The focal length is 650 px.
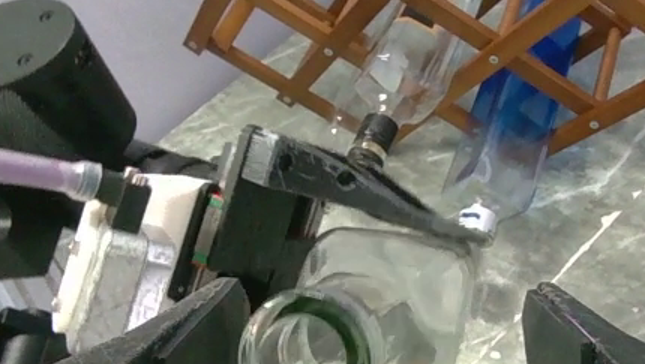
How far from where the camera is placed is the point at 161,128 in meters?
0.879

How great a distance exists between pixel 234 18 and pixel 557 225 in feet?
1.214

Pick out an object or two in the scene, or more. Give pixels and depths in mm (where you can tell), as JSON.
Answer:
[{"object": "blue bottle", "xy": [521, 104], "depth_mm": 559}, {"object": "clear bottle", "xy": [425, 23]}, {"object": "reddish-brown wooden lattice rack", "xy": [485, 6]}]

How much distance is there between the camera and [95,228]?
22.3 cm

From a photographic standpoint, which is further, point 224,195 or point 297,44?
point 297,44

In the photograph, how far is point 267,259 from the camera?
11.32 inches

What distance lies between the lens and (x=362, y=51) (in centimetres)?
59.5

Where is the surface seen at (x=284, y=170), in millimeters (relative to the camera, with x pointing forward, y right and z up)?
(267, -14, 5)

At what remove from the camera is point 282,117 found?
80.3 cm

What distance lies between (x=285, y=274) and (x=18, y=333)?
12.90 inches

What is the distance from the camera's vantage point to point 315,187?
0.275m

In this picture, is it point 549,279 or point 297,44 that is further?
point 297,44

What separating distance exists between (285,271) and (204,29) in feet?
1.331

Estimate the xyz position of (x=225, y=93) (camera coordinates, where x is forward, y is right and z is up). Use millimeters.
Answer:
(872, -121, 113)

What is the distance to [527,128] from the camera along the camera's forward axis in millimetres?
554

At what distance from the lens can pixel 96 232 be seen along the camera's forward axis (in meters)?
0.221

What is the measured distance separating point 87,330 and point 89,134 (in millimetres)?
102

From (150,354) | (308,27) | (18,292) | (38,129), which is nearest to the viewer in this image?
(150,354)
